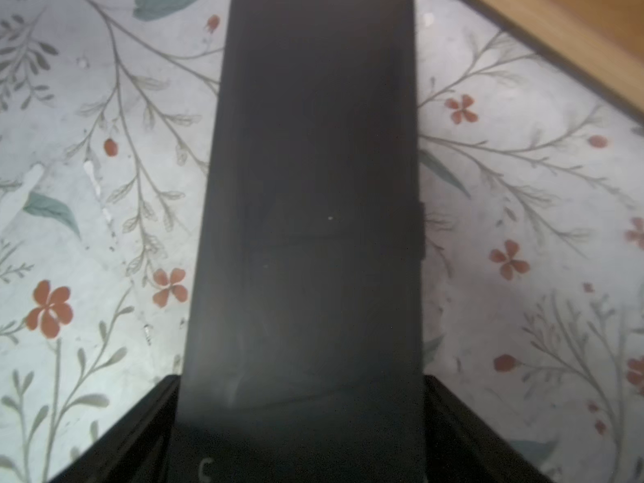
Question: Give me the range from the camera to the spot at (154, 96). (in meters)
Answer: Looks like 0.12 m.

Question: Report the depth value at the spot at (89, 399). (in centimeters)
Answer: Close to 9 cm.

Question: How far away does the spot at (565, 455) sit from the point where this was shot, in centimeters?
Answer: Roughly 11 cm.

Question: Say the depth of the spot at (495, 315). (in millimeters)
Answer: It's 113 mm away.

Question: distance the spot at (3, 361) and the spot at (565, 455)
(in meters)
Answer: Roughly 0.21 m in a straight line.

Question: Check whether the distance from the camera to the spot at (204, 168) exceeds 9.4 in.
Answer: nope

